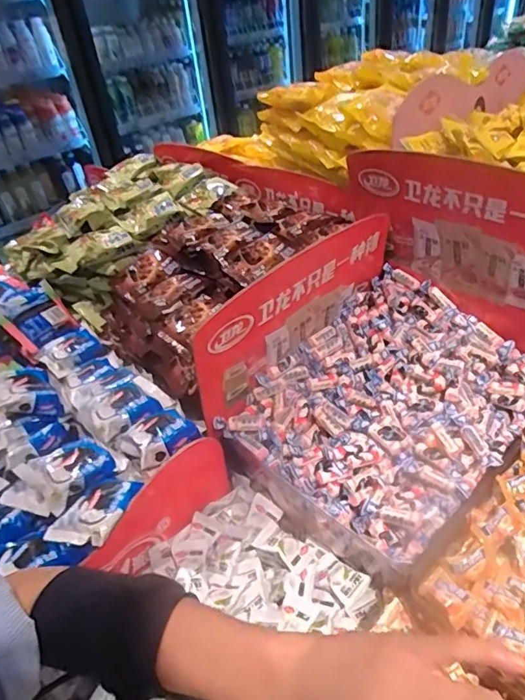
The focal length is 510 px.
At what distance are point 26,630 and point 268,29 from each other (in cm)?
273.7

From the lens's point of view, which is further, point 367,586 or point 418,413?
point 418,413

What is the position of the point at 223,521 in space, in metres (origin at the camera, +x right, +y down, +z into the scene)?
(-0.041, 0.185, 0.549)

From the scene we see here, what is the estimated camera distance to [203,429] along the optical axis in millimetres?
516

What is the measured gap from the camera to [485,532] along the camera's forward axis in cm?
41.0

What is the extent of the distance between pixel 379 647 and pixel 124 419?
0.35 m

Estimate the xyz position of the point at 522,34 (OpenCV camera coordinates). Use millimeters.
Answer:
(477, -578, 912)

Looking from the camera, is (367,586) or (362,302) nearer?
(367,586)

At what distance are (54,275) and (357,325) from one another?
0.44 metres

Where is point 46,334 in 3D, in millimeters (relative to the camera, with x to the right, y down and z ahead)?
(-276, -20, 682)

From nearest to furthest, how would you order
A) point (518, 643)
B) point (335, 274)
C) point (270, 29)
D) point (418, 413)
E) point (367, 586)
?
point (518, 643) → point (367, 586) → point (418, 413) → point (335, 274) → point (270, 29)

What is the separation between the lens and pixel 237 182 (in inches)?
30.24

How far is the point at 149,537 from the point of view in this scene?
0.52 m

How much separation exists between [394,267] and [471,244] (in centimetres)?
12.1

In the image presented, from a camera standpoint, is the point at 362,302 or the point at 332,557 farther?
the point at 362,302

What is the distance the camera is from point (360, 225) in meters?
0.55

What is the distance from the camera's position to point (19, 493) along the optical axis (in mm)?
522

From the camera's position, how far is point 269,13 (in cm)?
248.3

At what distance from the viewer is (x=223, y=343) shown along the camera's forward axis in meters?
0.48

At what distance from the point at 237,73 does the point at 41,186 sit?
1.10 m

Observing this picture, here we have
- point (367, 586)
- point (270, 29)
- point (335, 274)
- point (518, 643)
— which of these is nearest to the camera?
point (518, 643)

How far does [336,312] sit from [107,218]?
0.36 metres

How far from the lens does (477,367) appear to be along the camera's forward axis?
1.769 feet
